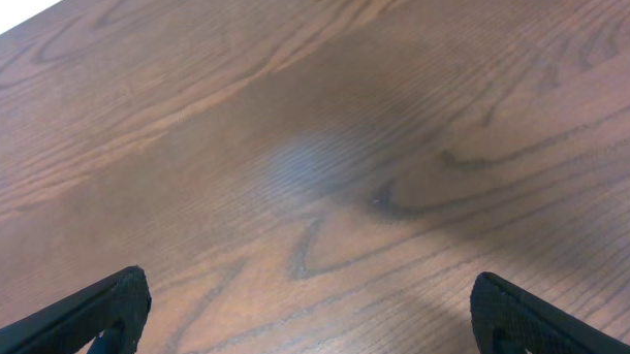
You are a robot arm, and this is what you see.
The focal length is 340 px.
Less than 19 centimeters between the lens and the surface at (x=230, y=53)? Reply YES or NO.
NO
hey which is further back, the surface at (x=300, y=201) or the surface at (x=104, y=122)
surface at (x=104, y=122)
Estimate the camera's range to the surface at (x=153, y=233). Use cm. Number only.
34.3
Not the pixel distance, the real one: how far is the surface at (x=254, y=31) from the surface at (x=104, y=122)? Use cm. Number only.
22.0
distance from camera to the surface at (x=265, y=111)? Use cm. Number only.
36.9
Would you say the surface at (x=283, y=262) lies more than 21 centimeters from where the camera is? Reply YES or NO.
YES
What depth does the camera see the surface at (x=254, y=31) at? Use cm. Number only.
41.6
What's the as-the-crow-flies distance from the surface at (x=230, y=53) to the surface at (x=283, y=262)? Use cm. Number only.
26.5
